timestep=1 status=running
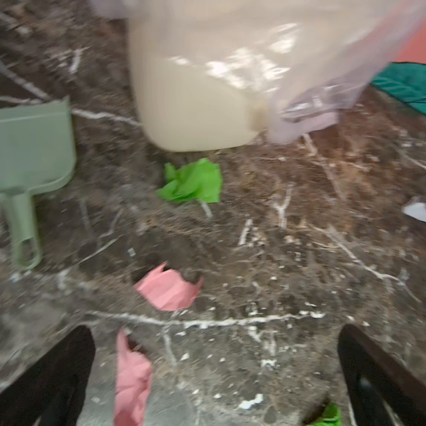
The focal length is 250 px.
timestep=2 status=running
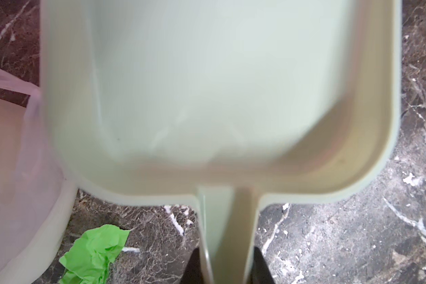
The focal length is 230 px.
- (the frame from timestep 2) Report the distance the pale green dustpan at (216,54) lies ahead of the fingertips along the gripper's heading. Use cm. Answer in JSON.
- {"result_cm": 3.6}
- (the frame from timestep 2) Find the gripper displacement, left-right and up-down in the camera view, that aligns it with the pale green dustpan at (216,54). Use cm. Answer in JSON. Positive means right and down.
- {"right_cm": -0.3, "down_cm": -7.1}
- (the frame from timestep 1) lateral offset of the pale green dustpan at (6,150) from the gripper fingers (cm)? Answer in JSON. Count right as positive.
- {"right_cm": -23.3}
